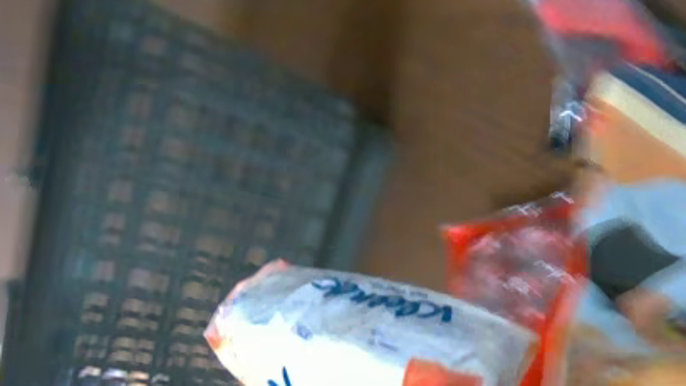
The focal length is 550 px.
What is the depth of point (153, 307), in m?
0.487
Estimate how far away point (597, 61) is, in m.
0.243
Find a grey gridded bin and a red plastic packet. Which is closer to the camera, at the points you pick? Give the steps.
Grey gridded bin: at (210, 163), depth ≈ 45.5 cm
Red plastic packet: at (519, 264), depth ≈ 24.2 cm
Comparison: 24.2 < 45.5
Closer to the camera: red plastic packet
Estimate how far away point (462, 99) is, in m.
0.407
